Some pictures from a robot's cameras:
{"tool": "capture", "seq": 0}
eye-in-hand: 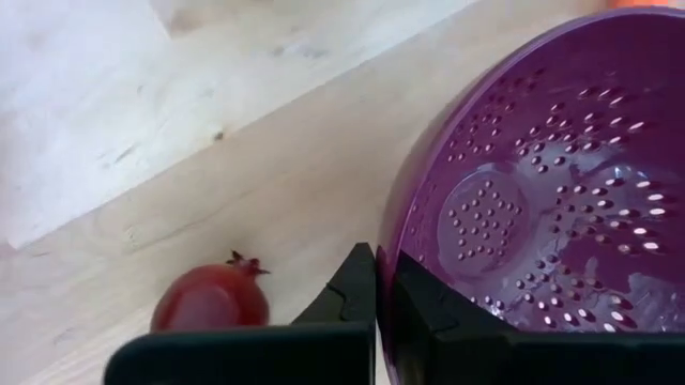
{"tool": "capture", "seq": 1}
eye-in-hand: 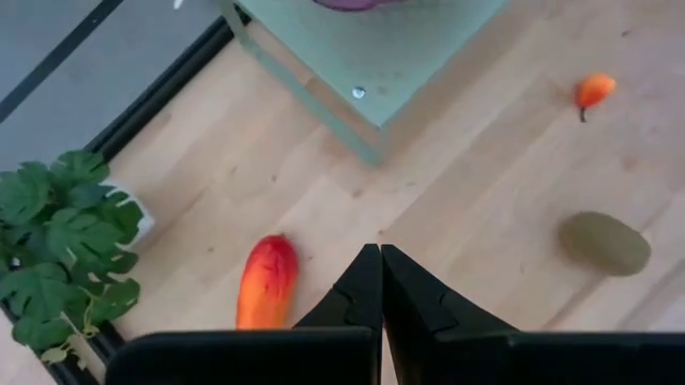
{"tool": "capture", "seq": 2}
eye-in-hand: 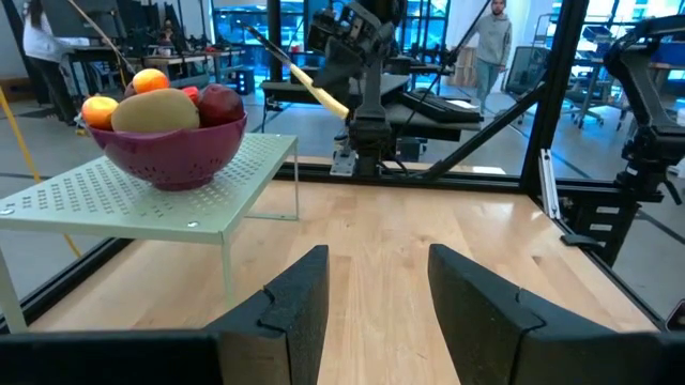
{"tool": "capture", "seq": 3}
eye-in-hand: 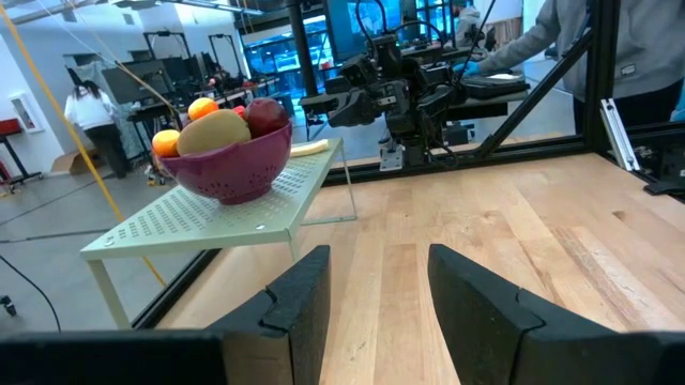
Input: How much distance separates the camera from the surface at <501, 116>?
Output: 107.7 cm
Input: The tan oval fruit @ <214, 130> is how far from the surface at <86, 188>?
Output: 549.4 cm
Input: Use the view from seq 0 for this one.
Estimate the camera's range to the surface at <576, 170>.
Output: 14.2 cm
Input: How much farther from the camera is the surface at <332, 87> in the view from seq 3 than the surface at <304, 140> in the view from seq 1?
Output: 88.0 cm
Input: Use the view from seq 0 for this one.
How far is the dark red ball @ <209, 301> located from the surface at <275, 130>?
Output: 8.5 cm
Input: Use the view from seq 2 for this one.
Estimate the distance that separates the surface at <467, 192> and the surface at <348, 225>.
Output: 30.7 cm
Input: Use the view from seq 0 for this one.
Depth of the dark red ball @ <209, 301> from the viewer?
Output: 13.5 cm
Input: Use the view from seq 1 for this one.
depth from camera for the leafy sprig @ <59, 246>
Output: 29.1 cm
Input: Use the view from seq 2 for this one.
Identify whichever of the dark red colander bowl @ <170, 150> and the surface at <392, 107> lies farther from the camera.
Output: the surface at <392, 107>
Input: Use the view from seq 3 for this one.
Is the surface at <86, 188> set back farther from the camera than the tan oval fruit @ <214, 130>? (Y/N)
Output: Y
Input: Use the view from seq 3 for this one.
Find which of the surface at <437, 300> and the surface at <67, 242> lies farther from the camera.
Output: the surface at <67, 242>
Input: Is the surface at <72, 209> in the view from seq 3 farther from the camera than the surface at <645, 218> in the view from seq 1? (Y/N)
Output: Y
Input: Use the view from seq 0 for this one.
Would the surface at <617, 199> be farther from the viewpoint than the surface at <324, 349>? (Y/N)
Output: Y
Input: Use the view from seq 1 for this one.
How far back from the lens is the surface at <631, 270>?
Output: 32.2 cm
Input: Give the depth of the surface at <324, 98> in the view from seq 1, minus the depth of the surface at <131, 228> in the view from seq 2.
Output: 12.2 cm
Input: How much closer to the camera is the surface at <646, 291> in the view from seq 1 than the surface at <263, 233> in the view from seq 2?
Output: 22.5 cm
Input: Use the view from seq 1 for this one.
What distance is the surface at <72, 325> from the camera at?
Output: 35.0 cm
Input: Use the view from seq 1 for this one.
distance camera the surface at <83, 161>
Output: 32.1 cm
